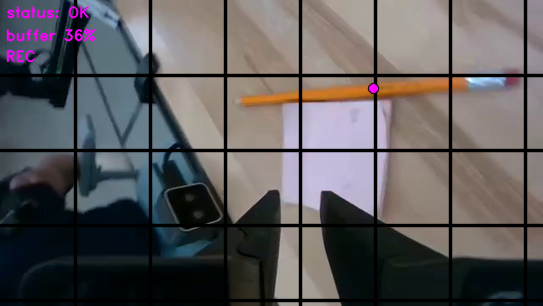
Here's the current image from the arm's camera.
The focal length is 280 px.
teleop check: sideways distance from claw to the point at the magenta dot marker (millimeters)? Right 50mm
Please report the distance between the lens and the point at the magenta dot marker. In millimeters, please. 165mm
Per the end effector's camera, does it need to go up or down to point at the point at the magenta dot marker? Up
